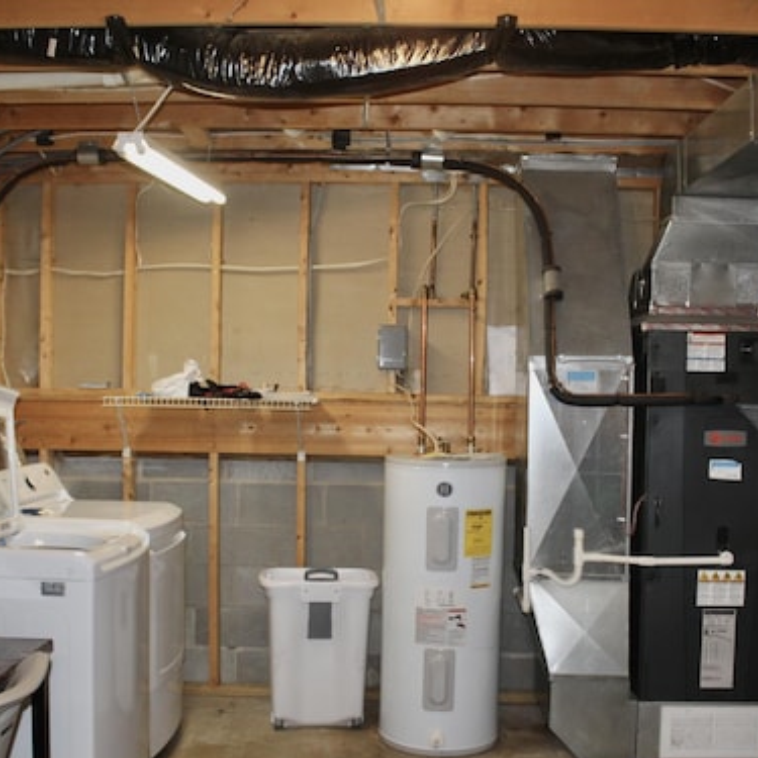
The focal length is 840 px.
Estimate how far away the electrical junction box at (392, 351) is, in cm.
404.3
